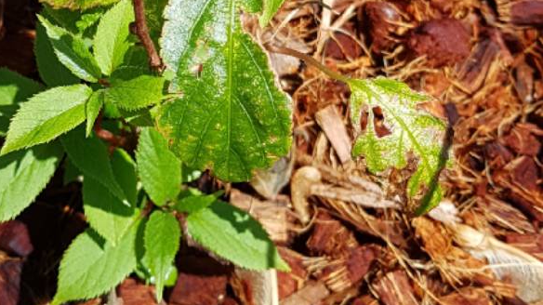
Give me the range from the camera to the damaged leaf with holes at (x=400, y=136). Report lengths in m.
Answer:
About 0.439 m
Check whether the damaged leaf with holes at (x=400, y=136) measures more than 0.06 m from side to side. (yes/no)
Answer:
No
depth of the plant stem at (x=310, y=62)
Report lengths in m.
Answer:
About 0.449 m
